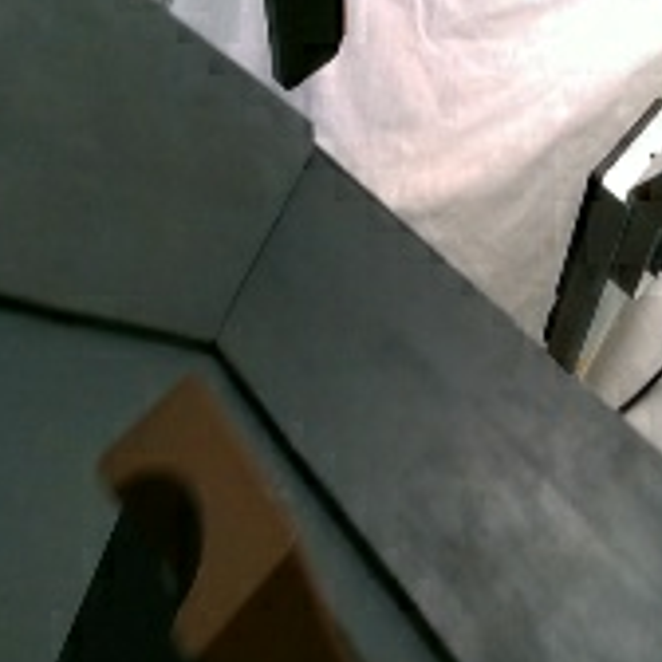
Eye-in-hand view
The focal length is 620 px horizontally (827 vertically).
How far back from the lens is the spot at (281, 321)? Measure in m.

0.526

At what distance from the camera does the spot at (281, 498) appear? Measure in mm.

418

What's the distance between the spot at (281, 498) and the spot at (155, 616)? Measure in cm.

21.8

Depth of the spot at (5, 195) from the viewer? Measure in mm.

391

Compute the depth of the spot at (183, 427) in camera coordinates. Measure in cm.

15.4

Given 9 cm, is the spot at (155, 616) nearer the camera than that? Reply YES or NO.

NO

